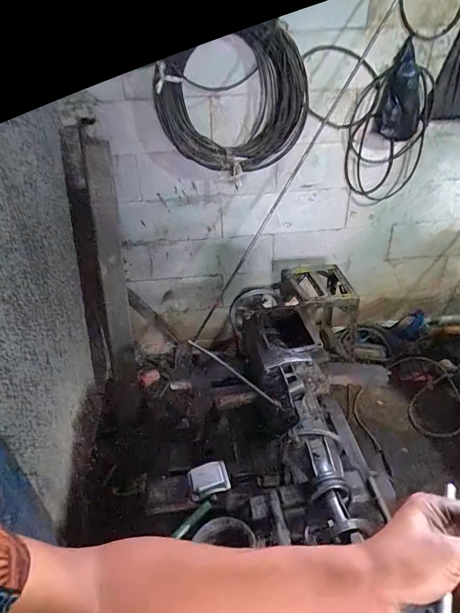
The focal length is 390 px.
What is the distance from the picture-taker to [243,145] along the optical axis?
1494 millimetres

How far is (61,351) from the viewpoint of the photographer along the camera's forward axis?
4.988ft

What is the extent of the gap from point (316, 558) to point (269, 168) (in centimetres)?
146.5

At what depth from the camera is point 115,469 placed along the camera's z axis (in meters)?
1.608

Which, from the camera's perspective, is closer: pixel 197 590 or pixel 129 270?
pixel 197 590

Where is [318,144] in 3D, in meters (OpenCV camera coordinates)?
(0.330, -0.609, 1.477)

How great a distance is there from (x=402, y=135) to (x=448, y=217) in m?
0.518

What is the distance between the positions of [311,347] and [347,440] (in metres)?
0.269

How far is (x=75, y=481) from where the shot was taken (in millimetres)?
1524

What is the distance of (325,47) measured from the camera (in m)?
1.285

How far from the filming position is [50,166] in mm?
1656

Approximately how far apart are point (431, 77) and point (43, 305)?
1.643 metres

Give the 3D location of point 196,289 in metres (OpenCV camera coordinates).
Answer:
(-0.173, -0.090, 2.025)

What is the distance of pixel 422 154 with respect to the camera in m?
1.658

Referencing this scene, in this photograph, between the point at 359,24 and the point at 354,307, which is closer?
the point at 359,24

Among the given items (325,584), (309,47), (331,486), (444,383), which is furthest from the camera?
(444,383)

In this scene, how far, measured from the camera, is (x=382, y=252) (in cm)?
194.5

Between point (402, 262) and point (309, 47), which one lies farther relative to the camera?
point (402, 262)

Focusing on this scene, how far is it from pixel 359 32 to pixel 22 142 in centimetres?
126.7

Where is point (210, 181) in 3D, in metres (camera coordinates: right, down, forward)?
(-0.079, -0.509, 1.606)

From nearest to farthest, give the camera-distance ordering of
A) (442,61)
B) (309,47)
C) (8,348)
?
(8,348)
(309,47)
(442,61)

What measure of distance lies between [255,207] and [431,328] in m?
1.204

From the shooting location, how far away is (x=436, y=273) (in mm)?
2069
